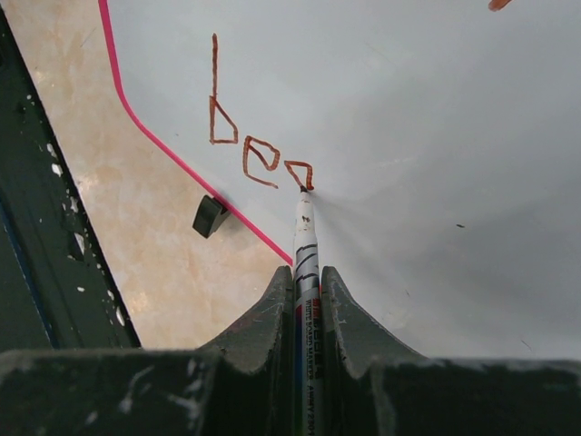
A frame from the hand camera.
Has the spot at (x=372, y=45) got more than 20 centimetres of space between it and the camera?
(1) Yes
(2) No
2
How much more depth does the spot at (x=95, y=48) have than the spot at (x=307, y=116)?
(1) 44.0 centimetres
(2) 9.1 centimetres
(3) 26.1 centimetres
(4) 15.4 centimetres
4
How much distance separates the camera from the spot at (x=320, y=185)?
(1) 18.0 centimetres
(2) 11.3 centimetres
1
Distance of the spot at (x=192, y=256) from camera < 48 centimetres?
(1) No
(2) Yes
2
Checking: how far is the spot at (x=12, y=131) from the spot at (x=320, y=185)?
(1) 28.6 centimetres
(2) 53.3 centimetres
1
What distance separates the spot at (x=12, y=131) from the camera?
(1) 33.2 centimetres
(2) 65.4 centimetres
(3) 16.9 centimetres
1
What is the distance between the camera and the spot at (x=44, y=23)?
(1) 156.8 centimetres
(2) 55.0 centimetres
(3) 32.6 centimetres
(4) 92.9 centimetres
3
